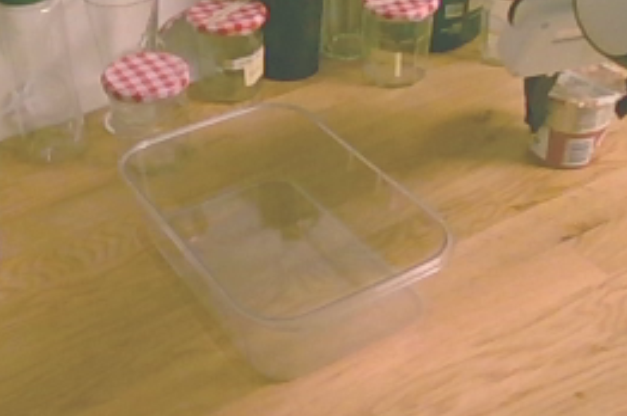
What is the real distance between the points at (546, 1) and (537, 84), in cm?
10.7
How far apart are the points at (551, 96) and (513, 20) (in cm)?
11.2
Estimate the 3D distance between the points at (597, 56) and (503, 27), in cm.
8.2
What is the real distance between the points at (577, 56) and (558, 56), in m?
0.018
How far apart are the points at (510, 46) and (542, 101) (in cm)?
9.1
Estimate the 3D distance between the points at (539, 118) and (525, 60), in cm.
10.1
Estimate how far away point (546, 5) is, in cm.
72.8
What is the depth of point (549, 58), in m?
0.770
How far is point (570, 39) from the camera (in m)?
0.755
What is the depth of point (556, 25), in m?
0.737
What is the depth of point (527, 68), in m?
0.775
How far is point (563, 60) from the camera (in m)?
0.776
